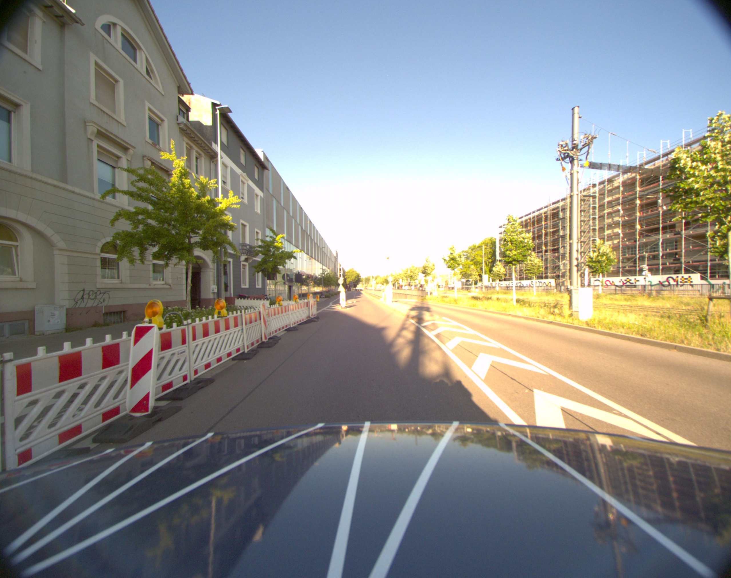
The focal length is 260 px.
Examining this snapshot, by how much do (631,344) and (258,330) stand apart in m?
9.68

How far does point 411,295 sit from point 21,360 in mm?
39878

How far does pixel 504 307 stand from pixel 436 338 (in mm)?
10434

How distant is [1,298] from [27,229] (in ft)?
7.30

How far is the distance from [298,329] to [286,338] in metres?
1.87

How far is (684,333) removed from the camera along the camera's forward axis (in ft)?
24.1

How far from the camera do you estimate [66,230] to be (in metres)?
9.40

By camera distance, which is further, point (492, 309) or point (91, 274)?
point (492, 309)

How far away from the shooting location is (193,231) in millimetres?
9628

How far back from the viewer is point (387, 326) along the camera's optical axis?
11339 mm

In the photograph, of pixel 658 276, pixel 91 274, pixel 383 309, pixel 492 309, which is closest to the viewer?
pixel 91 274

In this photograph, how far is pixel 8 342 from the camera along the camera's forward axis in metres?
7.87

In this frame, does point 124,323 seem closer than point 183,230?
No

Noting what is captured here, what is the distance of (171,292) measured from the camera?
1457cm

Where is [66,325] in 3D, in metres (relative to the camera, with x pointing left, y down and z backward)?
(10.56, 1.30, -9.30)

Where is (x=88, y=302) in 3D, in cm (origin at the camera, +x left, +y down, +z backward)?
(1061, 52, -1010)

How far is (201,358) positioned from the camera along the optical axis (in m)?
4.63

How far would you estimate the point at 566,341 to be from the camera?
726 centimetres

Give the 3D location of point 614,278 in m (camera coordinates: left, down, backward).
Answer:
(-41.17, -1.81, -42.80)

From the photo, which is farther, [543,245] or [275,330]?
[543,245]

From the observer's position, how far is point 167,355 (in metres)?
3.73

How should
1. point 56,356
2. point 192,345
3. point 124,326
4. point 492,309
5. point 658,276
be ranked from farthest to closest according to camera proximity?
1. point 658,276
2. point 492,309
3. point 124,326
4. point 56,356
5. point 192,345

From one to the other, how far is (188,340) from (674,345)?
1044cm
